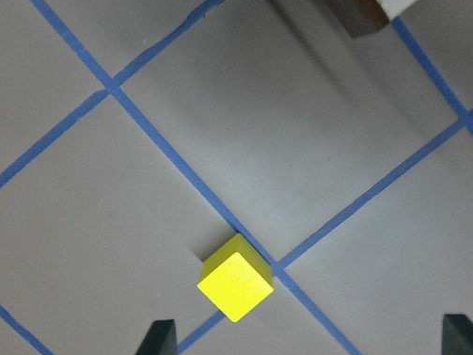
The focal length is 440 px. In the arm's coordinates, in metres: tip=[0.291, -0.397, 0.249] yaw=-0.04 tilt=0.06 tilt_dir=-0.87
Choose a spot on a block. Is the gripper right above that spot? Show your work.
Block: at (235, 281)
Spot straight below the gripper: (275, 185)
Error right in the image ≈ -0.040 m
Error up in the image ≈ -0.077 m
Image right, in the arm's axes = (cos(yaw), sin(yaw)) = (cos(-0.04), sin(-0.04)) = (0.999, -0.040)
Image up, in the arm's axes = (-sin(yaw), cos(yaw)) = (0.040, 0.999)
Move = error right × image right + error up × image up = -0.040 × (0.999, -0.040) + (-0.077) × (0.040, 0.999) = (-0.043, -0.075) m
Target = tip + move = (0.291, -0.397) + (-0.043, -0.075) = (0.248, -0.472) m
Distance to move = √((-0.043)² + (-0.075)²) = 0.086 m
Lined up (within 0.02 m)? 0.086 ≥ 0.02, so no
